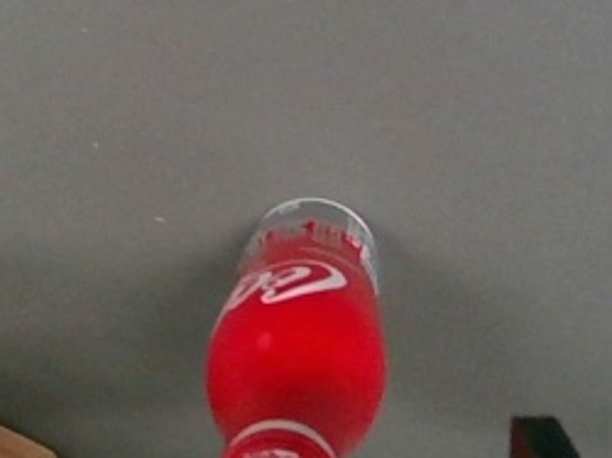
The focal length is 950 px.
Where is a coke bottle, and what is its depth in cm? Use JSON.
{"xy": [294, 390], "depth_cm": 23.2}
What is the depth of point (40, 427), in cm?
39.2
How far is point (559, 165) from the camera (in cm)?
36.6
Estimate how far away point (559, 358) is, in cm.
37.7
